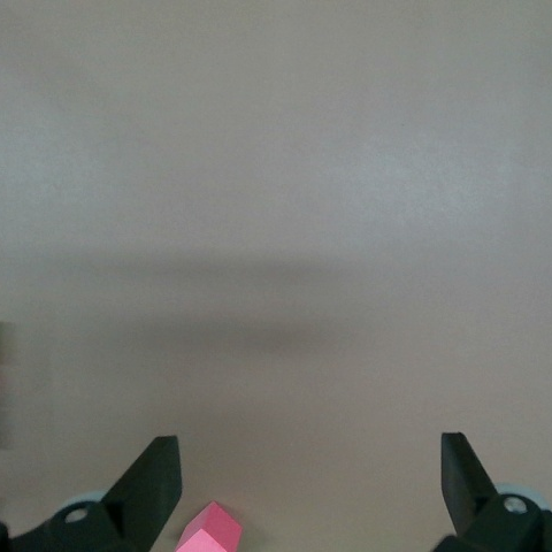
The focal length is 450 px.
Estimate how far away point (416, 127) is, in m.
0.57
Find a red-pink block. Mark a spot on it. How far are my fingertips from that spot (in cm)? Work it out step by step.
Where the fingertips would meet: pixel (311, 439), depth ≈ 16.4 cm
Red-pink block: pixel (214, 531), depth ≈ 60.6 cm
Forward = object depth - fingertip depth = 60.6 - 16.4 = 44.2 cm
Right of the fingertips ≈ -16.3 cm
Down from the fingertips ≈ 28.9 cm
Straight-line distance = √(forward² + right² + down²) = √(44.2² + (-16.3)² + 28.9²) = 55.3 cm
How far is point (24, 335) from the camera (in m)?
0.61
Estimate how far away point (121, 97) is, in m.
0.57
